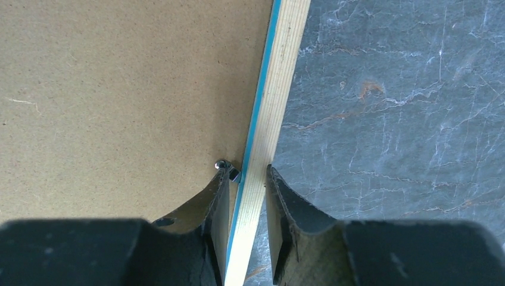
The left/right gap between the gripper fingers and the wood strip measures 0.023 meters right.
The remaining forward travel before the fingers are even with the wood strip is 0.045 meters.
